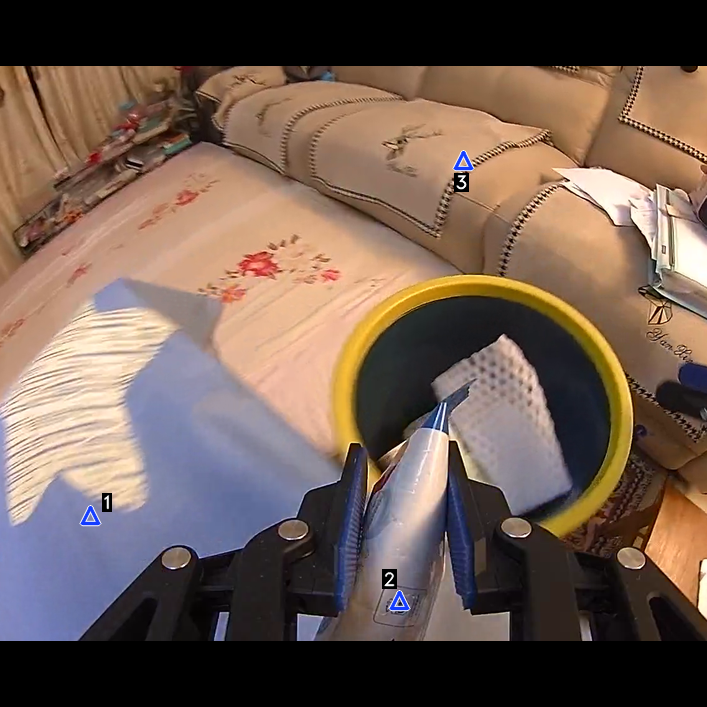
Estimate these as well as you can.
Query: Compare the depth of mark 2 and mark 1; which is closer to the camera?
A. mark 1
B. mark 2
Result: B
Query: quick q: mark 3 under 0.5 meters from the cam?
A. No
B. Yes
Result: A
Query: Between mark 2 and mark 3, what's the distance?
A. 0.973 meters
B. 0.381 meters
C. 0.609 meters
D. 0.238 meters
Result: A
